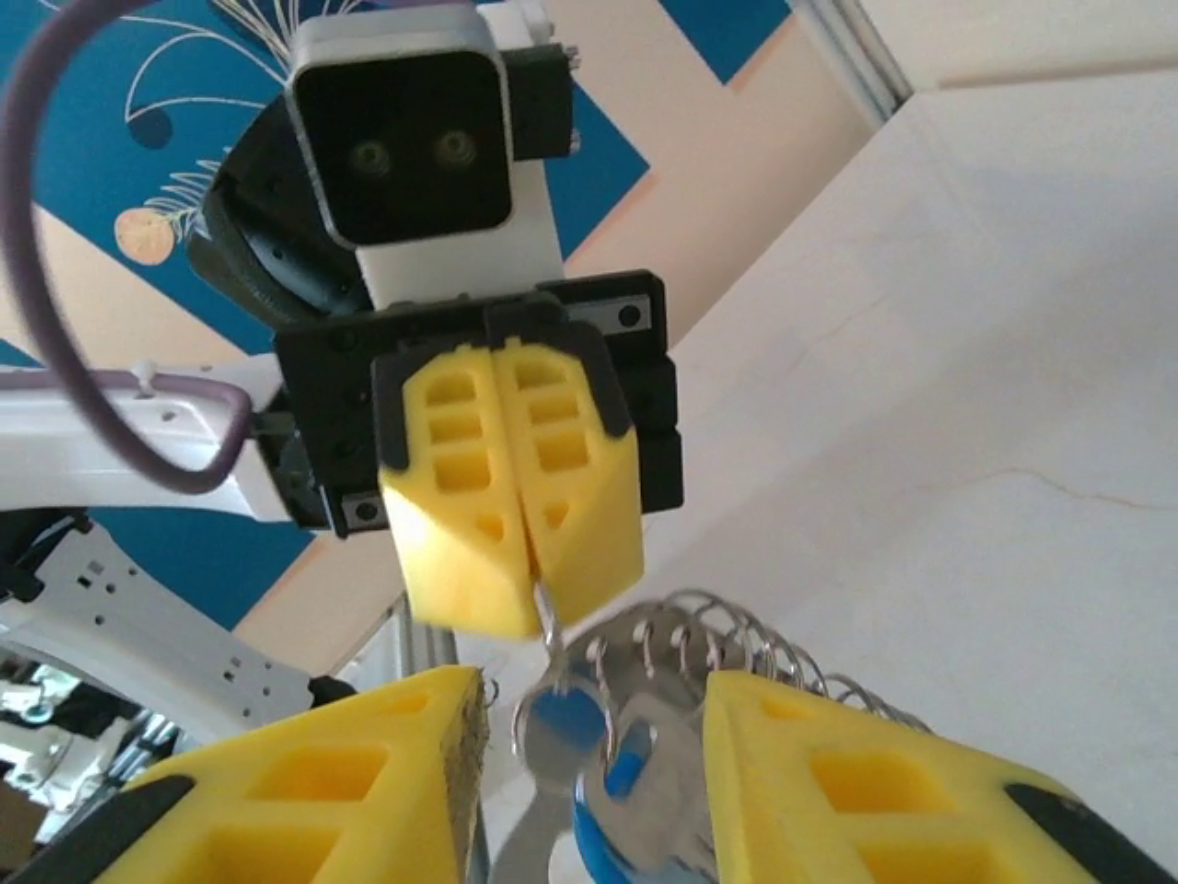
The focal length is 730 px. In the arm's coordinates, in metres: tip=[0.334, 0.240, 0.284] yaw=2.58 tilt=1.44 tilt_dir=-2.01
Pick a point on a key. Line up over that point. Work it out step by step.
Key: at (656, 827)
Spot straight below the gripper: below the image
Error right in the image ≈ -0.021 m
Error up in the image ≈ 0.003 m
Image right, in the arm's axes = (cos(yaw), sin(yaw)) = (cos(2.58), sin(2.58)) = (-0.846, 0.533)
Image up, in the arm's axes = (-sin(yaw), cos(yaw)) = (-0.533, -0.846)
Move = error right × image right + error up × image up = -0.021 × (-0.846, 0.533) + 0.003 × (-0.533, -0.846) = (0.016, -0.014) m
New position = tip + move = (0.334, 0.240) + (0.016, -0.014) = (0.350, 0.226) m
Distance to move = √(0.016² + (-0.014)²) = 0.021 m
Lined up before moving (within 0.02 m)? 0.021 ≥ 0.02, so no
